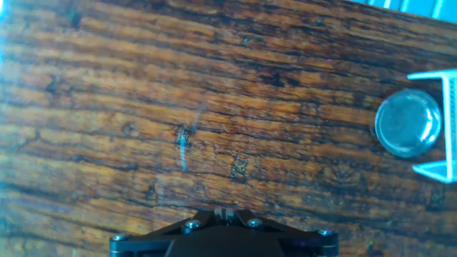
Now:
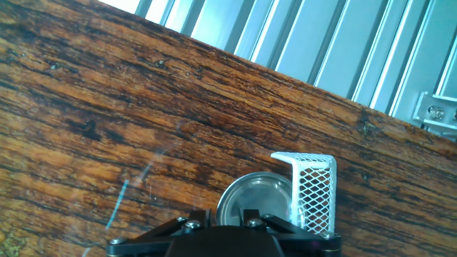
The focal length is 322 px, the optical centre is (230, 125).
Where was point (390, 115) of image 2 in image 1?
out of view
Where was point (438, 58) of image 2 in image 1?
out of view
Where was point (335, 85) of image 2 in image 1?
[451, 15]
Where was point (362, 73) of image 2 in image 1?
out of view
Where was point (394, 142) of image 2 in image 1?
out of view
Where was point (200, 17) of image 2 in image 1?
out of view
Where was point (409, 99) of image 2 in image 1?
out of view
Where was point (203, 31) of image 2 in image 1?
out of view
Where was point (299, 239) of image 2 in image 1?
on the gripper
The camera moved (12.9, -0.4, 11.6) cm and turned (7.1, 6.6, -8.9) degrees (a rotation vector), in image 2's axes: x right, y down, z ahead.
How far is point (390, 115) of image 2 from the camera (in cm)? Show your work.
In image 1: out of view, so can't triangulate
Depth ≈ 30.6 cm
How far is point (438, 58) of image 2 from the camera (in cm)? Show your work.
In image 1: out of view, so can't triangulate
Depth ≈ 31.3 cm
